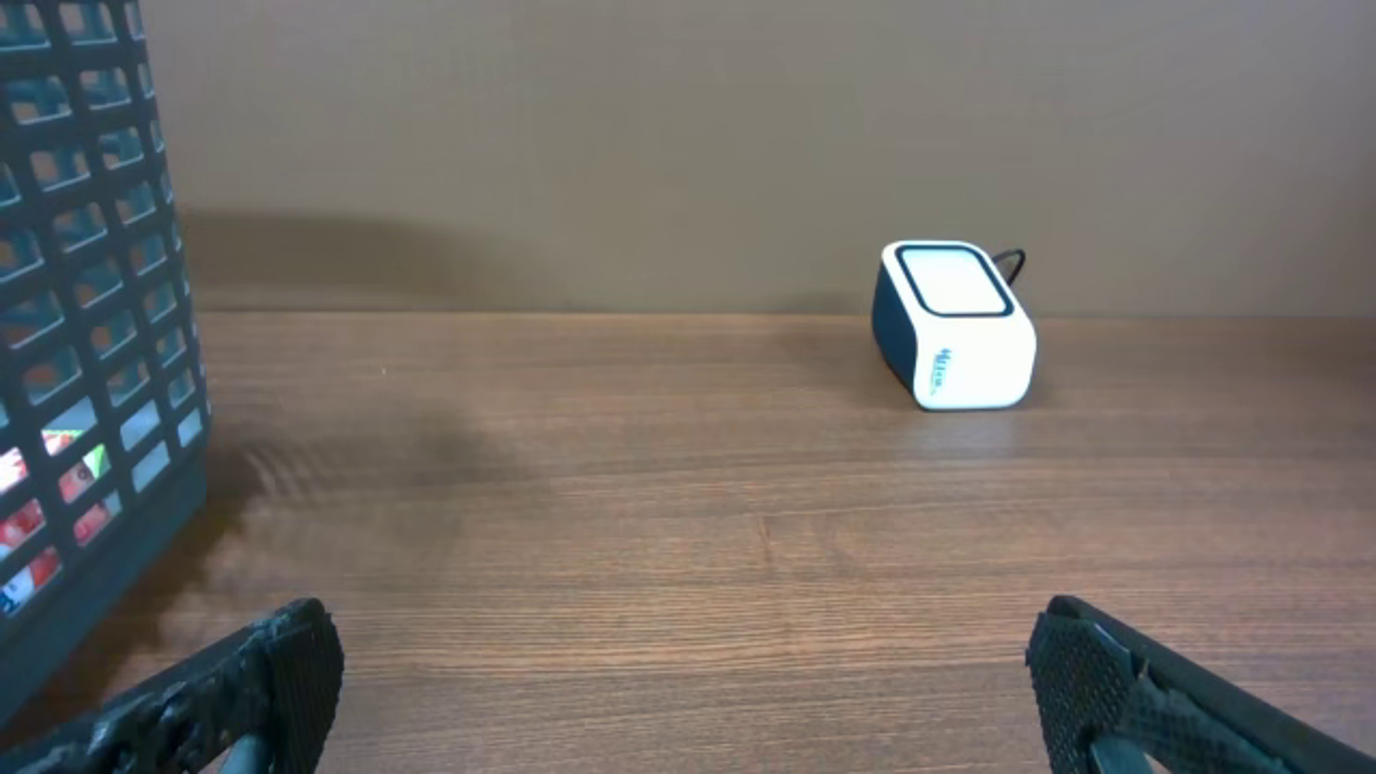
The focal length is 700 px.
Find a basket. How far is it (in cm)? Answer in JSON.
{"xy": [97, 259], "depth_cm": 27.9}
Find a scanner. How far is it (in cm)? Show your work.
Pixel: (959, 323)
Endpoints: (871, 325), (1033, 325)
Size in pixels = 1033 − 871 = 162 px
Real size ≈ 11.6 cm
Depth = focal length × real size / size in pixels = 700 × 11.6 / 162 = 50.1 cm
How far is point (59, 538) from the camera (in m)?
0.272
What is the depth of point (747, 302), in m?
0.631
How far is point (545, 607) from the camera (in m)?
0.323
